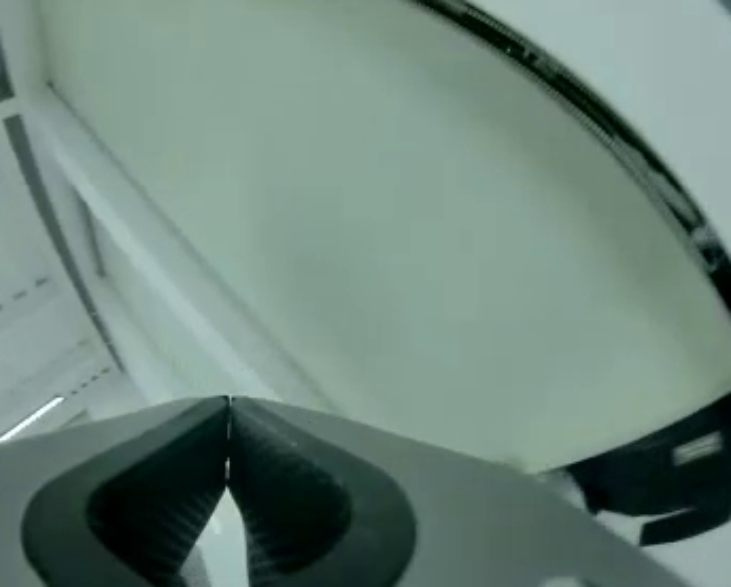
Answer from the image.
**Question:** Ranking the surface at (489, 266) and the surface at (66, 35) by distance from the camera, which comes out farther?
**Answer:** The surface at (66, 35) is the farther one.

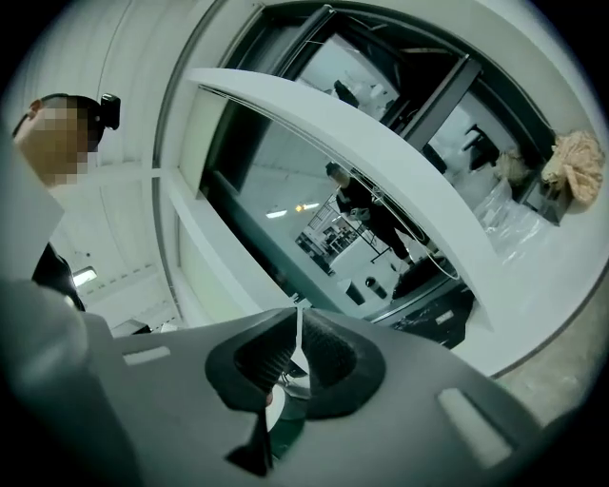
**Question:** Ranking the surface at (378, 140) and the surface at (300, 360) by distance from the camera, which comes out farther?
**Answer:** The surface at (300, 360) is the farther one.

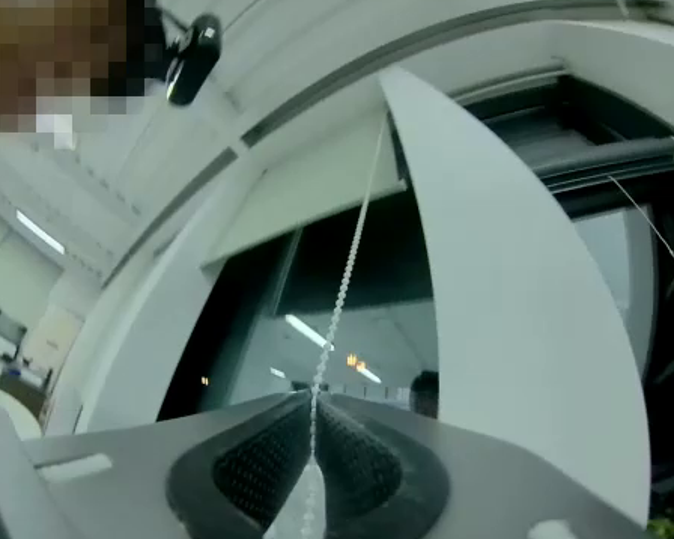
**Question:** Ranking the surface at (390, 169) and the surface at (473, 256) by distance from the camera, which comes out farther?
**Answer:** The surface at (390, 169) is the farther one.

